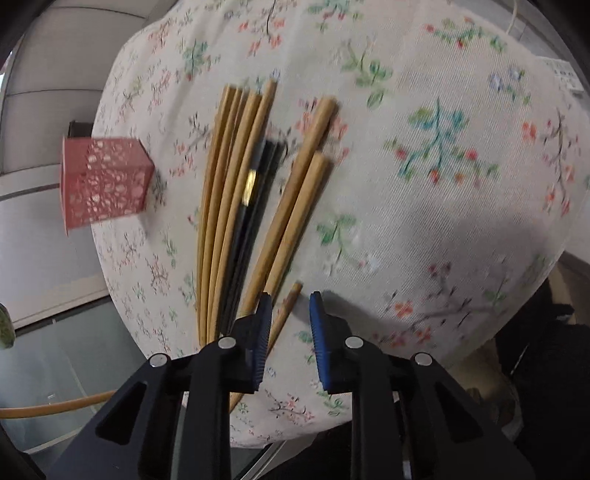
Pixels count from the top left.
The difference in camera distance, the spot at x=210, y=336 minus the spot at x=377, y=342, is 7.4 cm.
The difference in camera distance, the spot at x=150, y=347 minus the spot at x=173, y=372, is 25.2 cm.
The difference in camera distance, the spot at x=252, y=202 minus the spot at x=433, y=338, is 3.8 cm.
